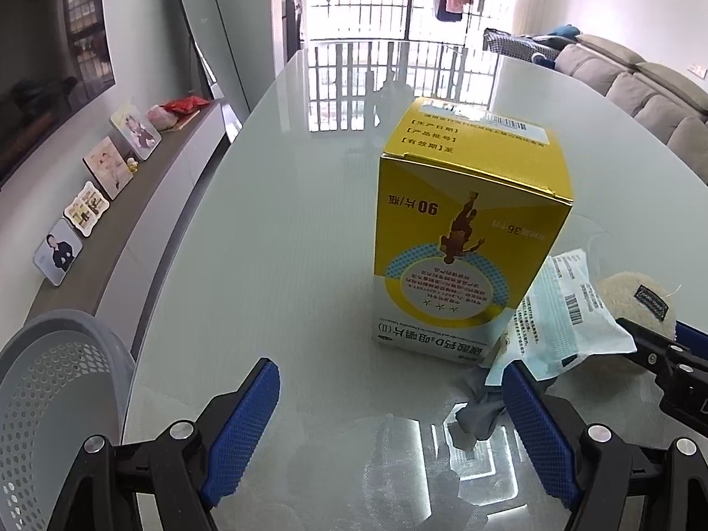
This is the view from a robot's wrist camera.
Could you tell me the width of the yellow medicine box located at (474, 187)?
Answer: 6.2 centimetres
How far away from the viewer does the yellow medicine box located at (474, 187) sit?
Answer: 9.9 centimetres
